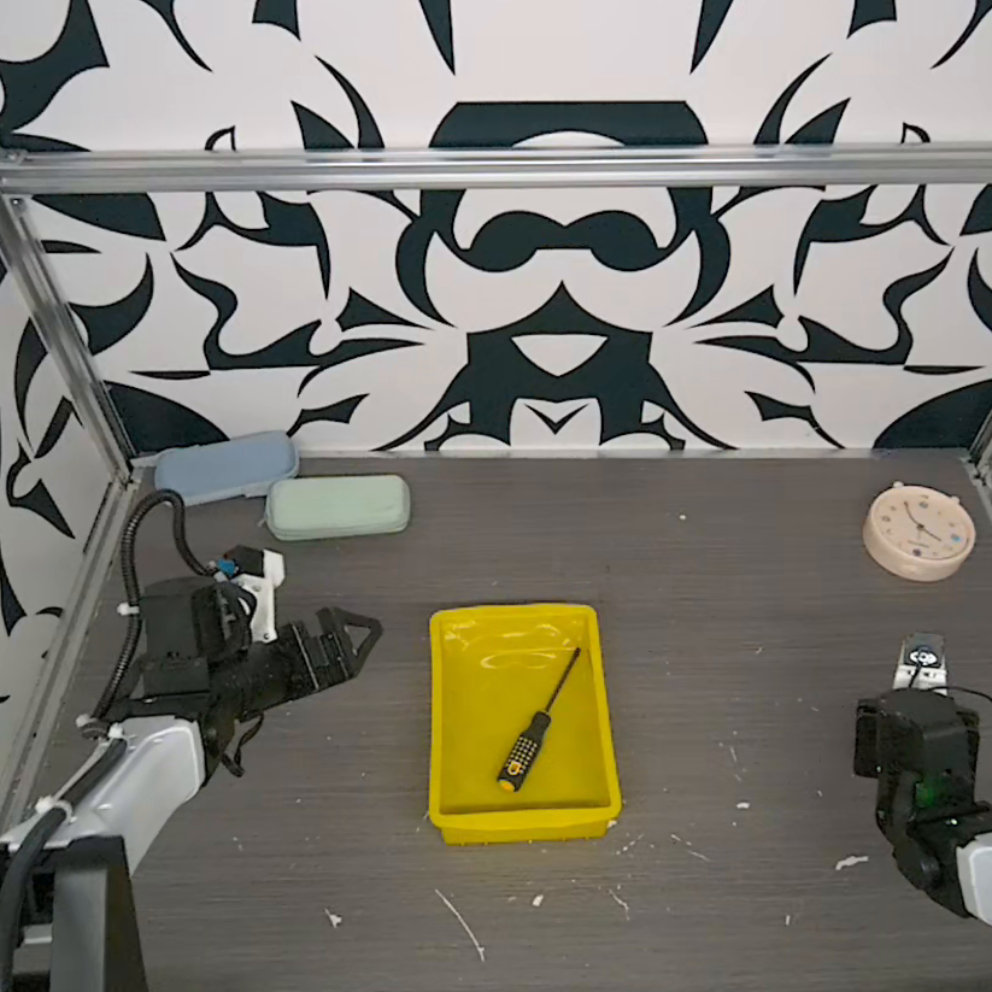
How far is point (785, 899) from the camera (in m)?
0.867
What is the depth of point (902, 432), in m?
1.243
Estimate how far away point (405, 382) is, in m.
1.190
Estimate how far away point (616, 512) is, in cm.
117.1
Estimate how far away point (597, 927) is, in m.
0.855
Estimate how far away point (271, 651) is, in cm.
80.1
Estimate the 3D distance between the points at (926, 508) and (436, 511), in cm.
61.7
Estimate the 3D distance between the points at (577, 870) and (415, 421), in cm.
63.7
